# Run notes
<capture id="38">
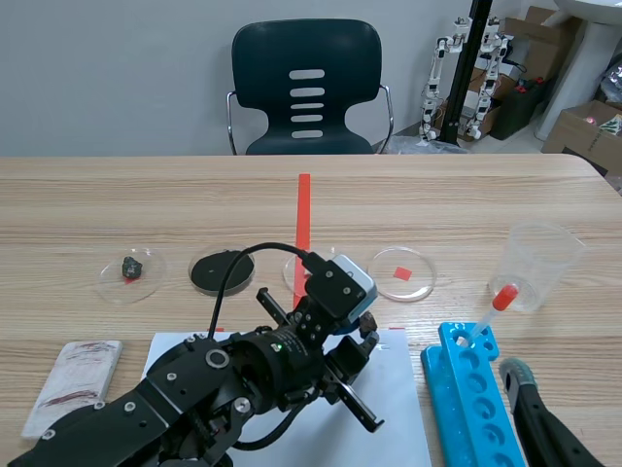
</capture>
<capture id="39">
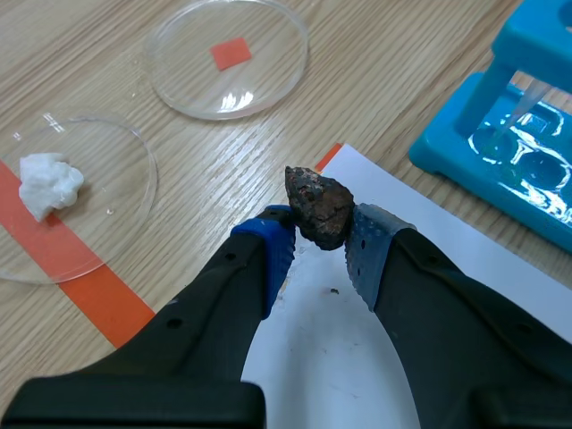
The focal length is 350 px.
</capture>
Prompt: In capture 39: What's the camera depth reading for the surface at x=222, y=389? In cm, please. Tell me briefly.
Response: The depth at the surface at x=222, y=389 is 5.1cm.

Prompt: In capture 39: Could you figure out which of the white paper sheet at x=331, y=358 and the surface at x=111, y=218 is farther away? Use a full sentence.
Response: Looking at the white paper sheet at x=331, y=358 and the surface at x=111, y=218, the one further back is the surface at x=111, y=218.

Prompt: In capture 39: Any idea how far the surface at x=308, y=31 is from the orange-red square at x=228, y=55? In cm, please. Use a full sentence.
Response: A straight line from the surface at x=308, y=31 to the orange-red square at x=228, y=55 would be 4.9cm long.

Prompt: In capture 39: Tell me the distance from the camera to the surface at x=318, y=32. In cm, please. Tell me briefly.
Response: The surface at x=318, y=32 appears at a camera distance of 20.5cm.

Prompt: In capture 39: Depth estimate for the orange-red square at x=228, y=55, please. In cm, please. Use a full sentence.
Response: Relative to the camera, the orange-red square at x=228, y=55 sits at a depth of 20.0cm.

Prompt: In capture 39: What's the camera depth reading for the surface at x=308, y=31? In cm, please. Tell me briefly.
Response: The camera is separated from the surface at x=308, y=31 by 20.5cm.

